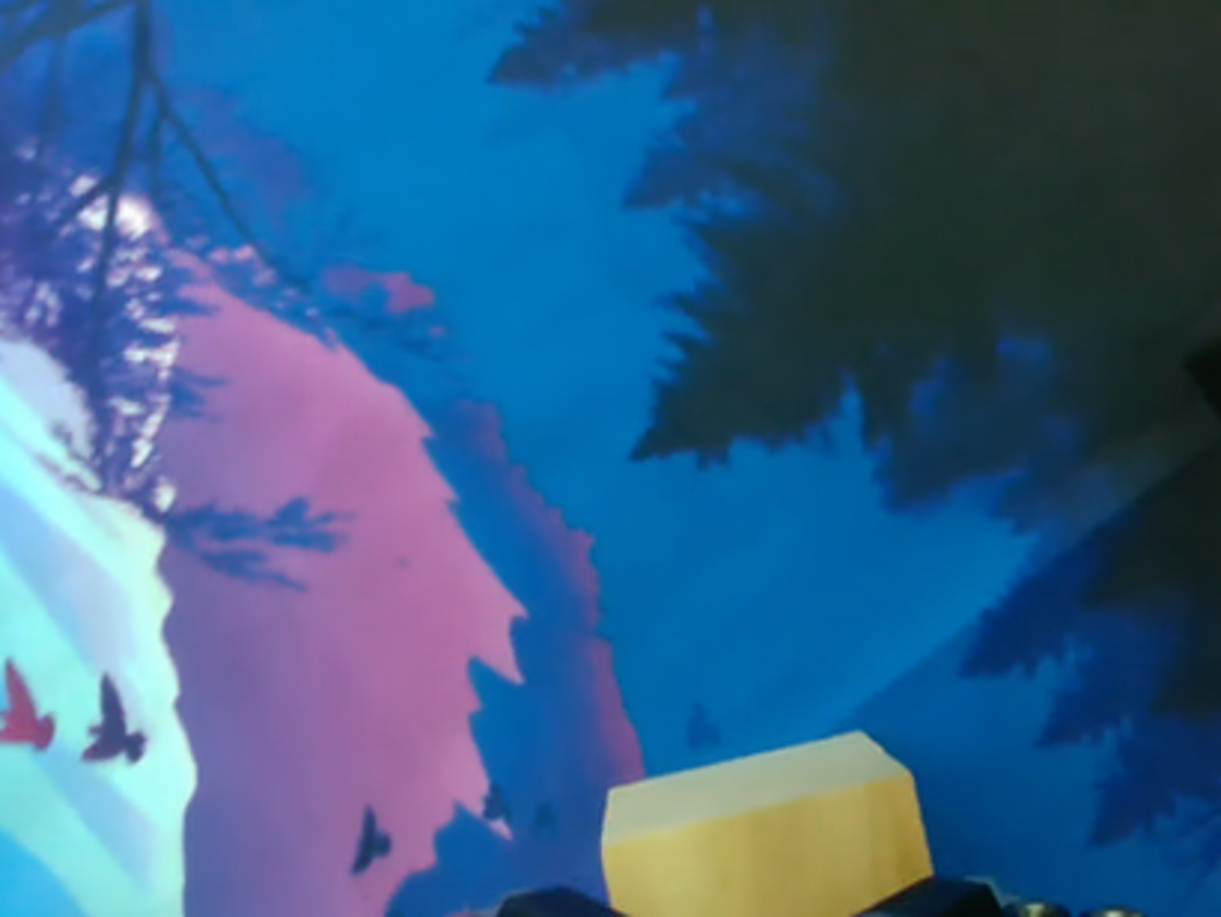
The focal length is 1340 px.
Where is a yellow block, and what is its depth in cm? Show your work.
Pixel: (766, 844)
Edges: (612, 891), (919, 820)
Apparent size = √((919 − 612)² + (891 − 820)²) = 315 px
Actual size ≈ 5.7 cm
Distance from the camera = focal length × actual size / apparent size = 1340 × 5.7 / 315 = 24.2 cm
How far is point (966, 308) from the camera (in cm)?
30.7
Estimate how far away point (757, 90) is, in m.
0.303
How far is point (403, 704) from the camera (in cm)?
29.5
